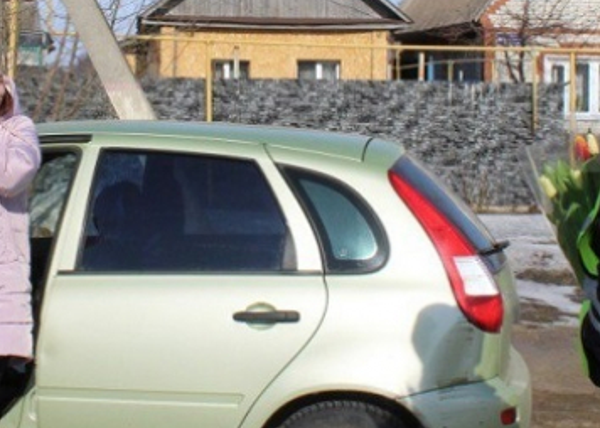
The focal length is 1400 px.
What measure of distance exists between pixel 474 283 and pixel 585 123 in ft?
55.9

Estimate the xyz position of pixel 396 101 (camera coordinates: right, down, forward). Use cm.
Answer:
(132, -154, 1915)

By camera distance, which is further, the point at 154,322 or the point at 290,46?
the point at 290,46

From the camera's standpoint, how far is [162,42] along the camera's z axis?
22.2 metres

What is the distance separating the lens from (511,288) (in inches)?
213

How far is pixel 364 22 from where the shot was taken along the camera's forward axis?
3090cm

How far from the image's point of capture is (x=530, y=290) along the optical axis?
11.3 meters

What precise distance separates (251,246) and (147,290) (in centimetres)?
42

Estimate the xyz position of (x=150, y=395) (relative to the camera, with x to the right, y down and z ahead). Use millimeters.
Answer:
(-548, 664, 5159)

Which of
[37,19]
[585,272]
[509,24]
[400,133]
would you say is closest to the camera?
[585,272]

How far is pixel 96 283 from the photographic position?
521 centimetres

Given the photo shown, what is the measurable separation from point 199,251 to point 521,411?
134cm

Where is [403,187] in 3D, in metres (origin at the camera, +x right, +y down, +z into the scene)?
(0.39, -0.10, 5.27)

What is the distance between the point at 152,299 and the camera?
203 inches

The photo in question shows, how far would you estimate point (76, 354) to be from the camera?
17.0 feet

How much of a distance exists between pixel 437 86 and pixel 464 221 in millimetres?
13910

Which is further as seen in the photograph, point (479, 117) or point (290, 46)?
point (290, 46)

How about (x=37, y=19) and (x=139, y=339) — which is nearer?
(x=139, y=339)

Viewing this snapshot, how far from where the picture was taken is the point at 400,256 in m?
5.15

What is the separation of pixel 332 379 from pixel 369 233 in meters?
0.56

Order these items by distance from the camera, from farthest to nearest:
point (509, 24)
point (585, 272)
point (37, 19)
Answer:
point (509, 24), point (37, 19), point (585, 272)

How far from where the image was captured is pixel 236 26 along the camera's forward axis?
30394 mm

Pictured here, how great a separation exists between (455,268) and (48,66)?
11.1 meters
